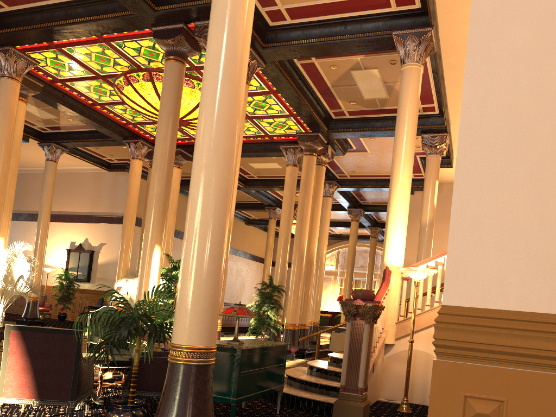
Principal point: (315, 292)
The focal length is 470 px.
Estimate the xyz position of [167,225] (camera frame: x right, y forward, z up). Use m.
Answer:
(-4.61, 14.63, 2.08)

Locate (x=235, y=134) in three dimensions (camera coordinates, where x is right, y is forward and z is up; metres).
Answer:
(-0.66, 3.82, 1.28)

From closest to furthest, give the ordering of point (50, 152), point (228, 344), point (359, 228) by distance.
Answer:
point (228, 344), point (50, 152), point (359, 228)

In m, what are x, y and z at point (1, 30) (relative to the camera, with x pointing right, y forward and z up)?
(-5.94, 8.83, 4.90)

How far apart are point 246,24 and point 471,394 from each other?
3521mm

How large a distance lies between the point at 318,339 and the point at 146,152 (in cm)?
872

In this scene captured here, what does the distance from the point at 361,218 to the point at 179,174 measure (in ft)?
33.0

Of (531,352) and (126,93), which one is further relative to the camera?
(126,93)

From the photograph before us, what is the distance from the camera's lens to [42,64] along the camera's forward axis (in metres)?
10.5

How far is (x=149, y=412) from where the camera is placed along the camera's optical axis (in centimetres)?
522

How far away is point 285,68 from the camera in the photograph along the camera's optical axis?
9379 millimetres

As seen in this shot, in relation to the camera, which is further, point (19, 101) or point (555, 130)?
point (19, 101)

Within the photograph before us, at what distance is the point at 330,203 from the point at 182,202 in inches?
320

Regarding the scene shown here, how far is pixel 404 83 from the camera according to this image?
761 centimetres

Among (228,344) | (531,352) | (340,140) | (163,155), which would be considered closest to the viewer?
(531,352)

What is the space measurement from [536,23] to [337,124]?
1087cm

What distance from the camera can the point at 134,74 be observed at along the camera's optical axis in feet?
33.8

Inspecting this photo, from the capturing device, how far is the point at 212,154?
3.71 m

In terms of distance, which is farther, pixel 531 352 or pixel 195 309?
pixel 195 309

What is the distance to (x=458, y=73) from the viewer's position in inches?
375

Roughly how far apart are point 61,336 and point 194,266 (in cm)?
155

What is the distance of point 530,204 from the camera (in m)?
1.68

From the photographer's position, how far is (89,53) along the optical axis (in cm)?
983
